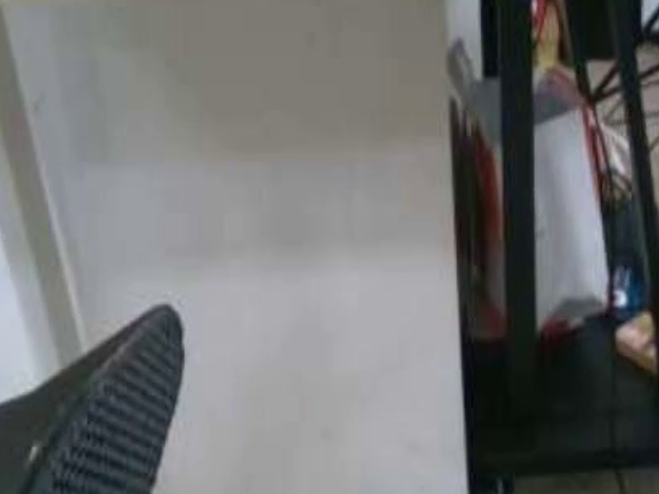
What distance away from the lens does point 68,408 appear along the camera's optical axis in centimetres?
9.6

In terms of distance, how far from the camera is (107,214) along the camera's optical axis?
919mm

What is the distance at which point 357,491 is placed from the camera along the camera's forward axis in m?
1.006

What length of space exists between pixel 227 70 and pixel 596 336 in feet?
2.254

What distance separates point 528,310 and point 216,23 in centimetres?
49.1

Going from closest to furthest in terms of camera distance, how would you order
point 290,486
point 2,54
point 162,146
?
point 2,54, point 162,146, point 290,486

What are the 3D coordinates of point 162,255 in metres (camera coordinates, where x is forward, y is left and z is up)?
(0.928, 0.183, -0.008)

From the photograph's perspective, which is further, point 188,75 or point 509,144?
point 509,144

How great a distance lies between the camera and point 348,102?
85.0cm

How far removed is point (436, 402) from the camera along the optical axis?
37.66 inches

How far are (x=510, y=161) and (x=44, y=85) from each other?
53.8 cm

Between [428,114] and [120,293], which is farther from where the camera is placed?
[120,293]

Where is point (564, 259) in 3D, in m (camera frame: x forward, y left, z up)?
(1.108, -0.341, -0.016)

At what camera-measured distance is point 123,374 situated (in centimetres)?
10.5

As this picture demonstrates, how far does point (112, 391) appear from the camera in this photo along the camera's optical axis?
10.2 centimetres

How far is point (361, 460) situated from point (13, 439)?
36.22 inches

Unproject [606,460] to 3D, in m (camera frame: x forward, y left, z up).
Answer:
(1.020, -0.373, -0.217)

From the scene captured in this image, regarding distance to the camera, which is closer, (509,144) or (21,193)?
(21,193)

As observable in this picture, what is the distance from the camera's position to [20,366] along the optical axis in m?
0.997

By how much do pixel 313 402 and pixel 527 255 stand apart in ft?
1.016

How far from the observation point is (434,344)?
93.1 cm

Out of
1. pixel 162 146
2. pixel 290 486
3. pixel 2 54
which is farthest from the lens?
pixel 290 486

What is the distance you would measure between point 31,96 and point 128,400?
2.762ft
